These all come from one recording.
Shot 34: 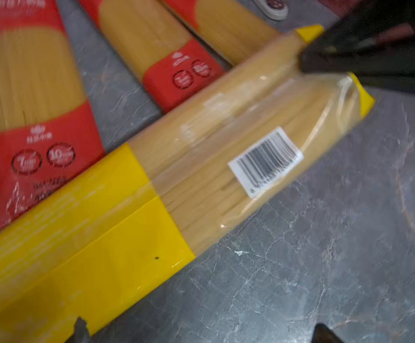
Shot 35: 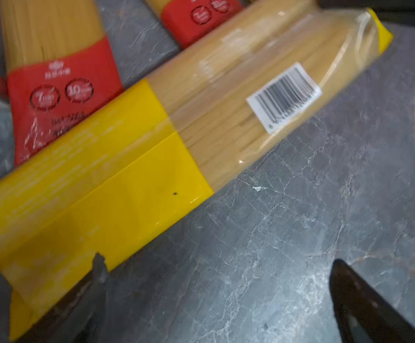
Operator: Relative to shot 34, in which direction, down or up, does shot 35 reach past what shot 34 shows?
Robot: down
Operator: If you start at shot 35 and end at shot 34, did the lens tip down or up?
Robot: up
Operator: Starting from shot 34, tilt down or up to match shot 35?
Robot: down
